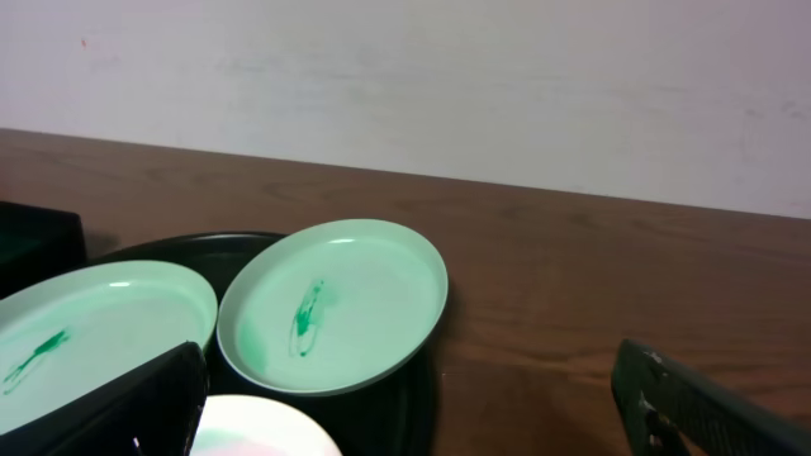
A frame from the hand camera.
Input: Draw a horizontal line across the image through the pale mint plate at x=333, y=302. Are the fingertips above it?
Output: No.
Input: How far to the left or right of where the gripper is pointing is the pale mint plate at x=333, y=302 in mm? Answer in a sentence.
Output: It comes to 60 mm left.
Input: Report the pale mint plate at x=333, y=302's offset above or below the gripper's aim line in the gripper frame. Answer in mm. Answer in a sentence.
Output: Move 134 mm down.
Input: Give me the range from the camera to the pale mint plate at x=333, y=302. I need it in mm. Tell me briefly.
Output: 352 mm or so.
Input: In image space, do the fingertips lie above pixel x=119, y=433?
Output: Yes.
